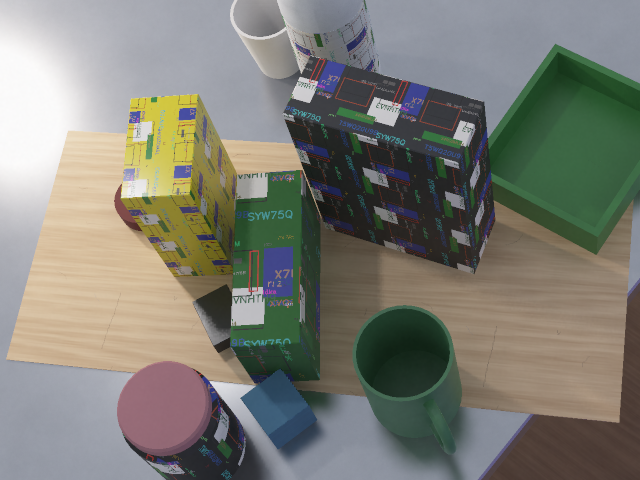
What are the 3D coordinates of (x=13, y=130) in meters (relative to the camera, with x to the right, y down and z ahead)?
(-0.315, -0.113, 1.286)

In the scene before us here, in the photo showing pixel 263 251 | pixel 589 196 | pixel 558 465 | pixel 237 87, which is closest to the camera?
pixel 263 251

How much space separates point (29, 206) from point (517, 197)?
482 mm

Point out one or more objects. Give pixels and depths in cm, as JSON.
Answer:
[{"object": "tray", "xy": [570, 149], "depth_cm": 116.6}, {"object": "box", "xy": [180, 184], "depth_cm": 103.0}]

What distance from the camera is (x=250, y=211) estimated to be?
108.8 centimetres

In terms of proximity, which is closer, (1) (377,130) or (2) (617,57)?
(1) (377,130)

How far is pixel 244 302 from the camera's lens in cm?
105.2

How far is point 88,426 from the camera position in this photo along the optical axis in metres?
1.14

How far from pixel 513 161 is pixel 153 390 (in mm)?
407

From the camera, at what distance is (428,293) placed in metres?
1.13

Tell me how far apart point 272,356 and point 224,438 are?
8.0cm

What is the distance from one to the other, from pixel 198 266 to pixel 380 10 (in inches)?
13.06

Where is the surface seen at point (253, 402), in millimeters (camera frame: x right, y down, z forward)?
(-57, 139, 1071)

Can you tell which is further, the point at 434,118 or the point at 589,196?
the point at 589,196

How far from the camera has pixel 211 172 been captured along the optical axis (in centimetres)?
109.7

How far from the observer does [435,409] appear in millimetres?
992

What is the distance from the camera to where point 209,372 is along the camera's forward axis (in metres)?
1.14

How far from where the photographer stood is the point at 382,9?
1273mm
